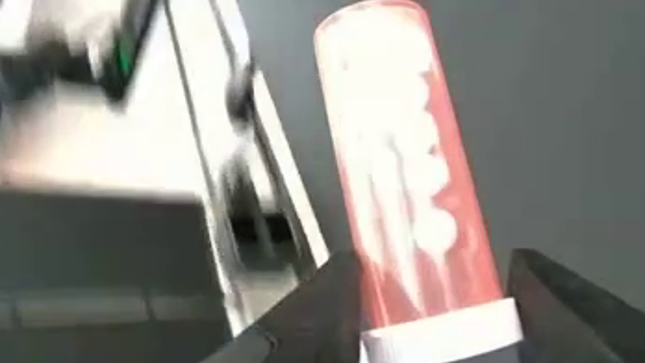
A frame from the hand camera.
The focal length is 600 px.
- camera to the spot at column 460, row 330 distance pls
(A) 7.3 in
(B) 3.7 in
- B
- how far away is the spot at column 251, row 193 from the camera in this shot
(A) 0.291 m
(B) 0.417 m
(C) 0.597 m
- B
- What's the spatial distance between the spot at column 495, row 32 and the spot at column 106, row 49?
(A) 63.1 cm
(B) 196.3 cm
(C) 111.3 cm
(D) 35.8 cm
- A
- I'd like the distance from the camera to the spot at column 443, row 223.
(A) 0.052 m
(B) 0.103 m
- B
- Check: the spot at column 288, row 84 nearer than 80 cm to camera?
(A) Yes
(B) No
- A
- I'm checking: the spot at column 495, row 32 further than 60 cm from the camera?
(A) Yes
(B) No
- B
